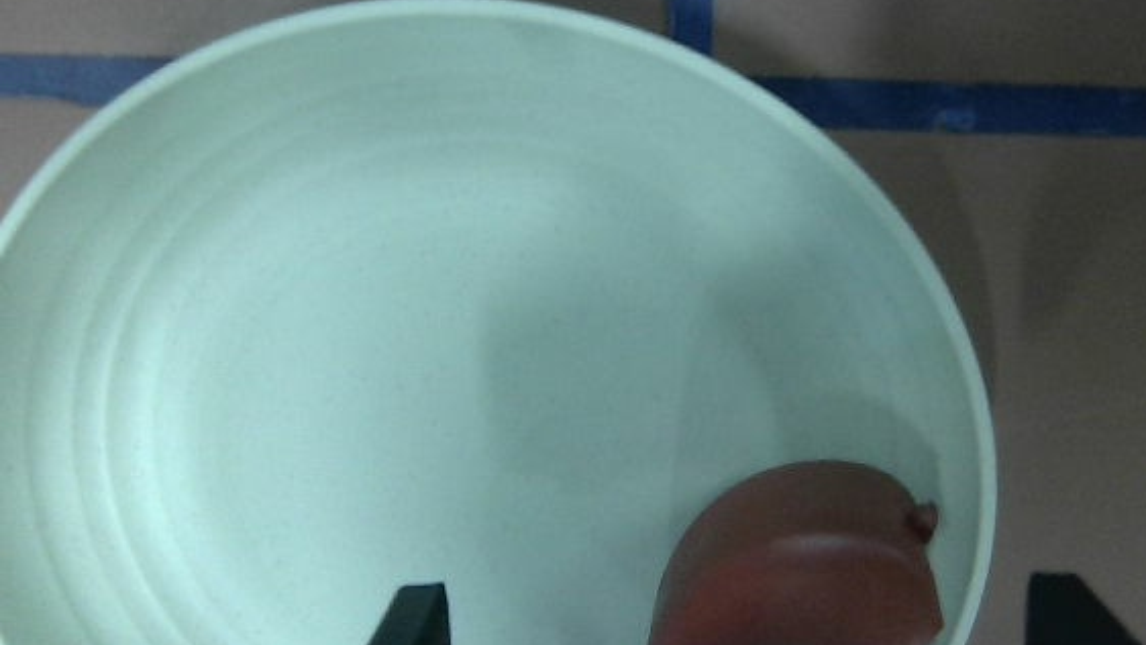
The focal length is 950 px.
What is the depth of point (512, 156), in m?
0.183
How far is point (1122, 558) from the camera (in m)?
0.211
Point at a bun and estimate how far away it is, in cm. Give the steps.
Location: (800, 607)
Edge pixels: (655, 607), (939, 607)
Size in the image = 939 − 655 = 284 px
Actual size ≈ 5.3 cm
Depth = focal length × actual size / size in the image = 950 × 5.3 / 284 = 17.7 cm
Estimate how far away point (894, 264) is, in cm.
16.9
